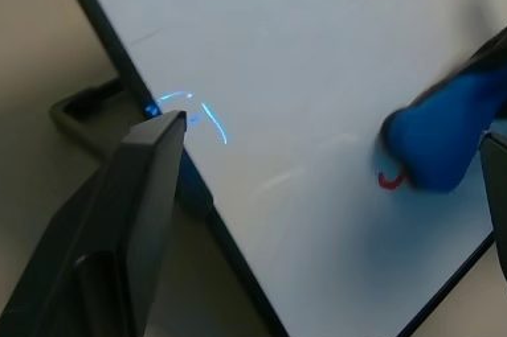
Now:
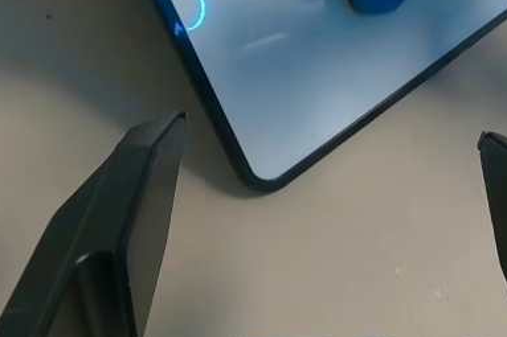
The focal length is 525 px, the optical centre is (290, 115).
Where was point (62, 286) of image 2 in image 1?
on the gripper
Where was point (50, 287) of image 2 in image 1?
on the gripper
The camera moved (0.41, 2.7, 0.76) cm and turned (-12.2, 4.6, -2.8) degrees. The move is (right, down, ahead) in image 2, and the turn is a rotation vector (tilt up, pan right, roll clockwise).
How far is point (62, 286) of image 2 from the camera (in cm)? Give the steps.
Match in image 1: it moves with the camera, so can't triangulate
Depth ≈ 7.1 cm
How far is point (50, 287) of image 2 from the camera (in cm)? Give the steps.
Match in image 1: it moves with the camera, so can't triangulate
Depth ≈ 7.0 cm
